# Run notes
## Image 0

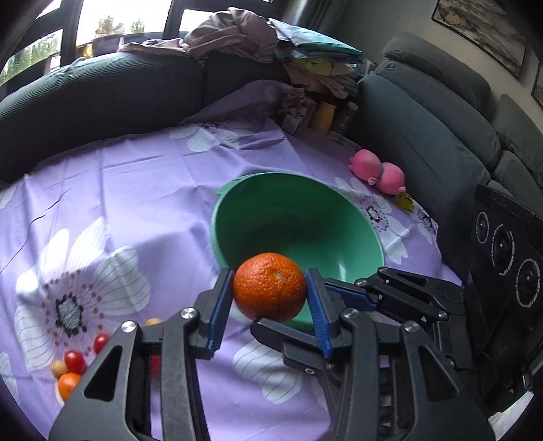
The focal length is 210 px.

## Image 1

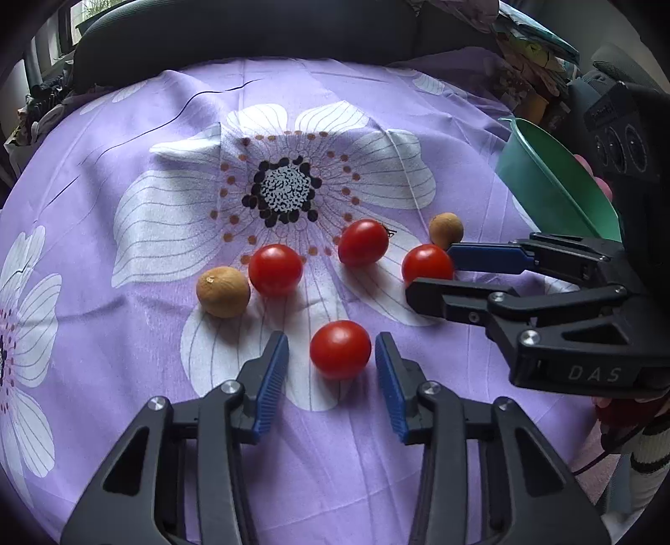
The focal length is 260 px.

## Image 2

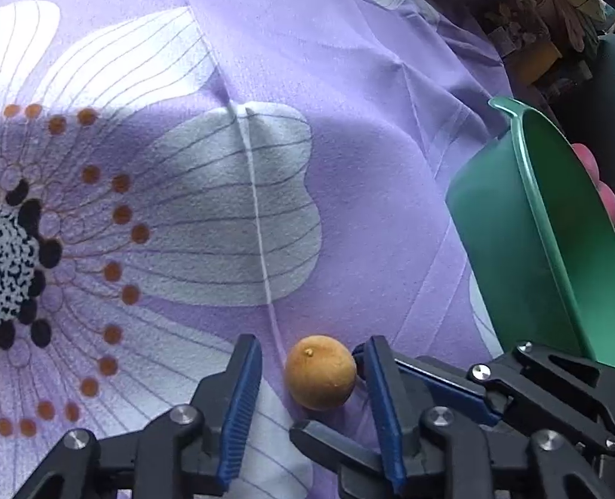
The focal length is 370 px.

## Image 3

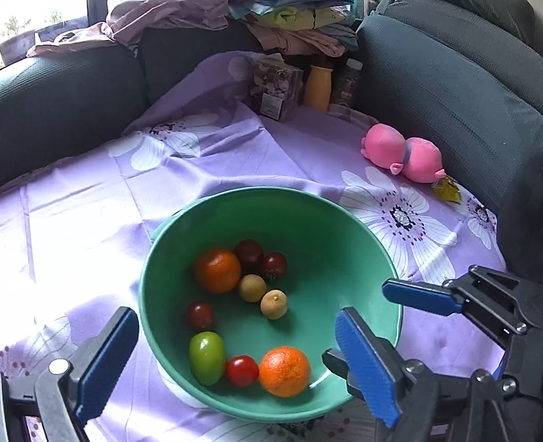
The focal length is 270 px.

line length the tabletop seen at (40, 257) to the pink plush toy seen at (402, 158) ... 60.7cm
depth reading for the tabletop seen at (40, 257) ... 23.8cm
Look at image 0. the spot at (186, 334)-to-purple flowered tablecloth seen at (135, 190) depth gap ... 21.6cm
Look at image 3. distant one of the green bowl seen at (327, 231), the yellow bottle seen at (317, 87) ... the yellow bottle
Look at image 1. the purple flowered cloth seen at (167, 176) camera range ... 13.1cm
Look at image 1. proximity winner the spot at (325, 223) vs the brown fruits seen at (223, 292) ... the brown fruits seen at (223, 292)
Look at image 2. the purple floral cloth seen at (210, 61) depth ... 12.6cm
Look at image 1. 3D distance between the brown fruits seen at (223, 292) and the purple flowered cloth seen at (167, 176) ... 9.3cm
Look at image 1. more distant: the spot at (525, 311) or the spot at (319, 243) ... the spot at (319, 243)
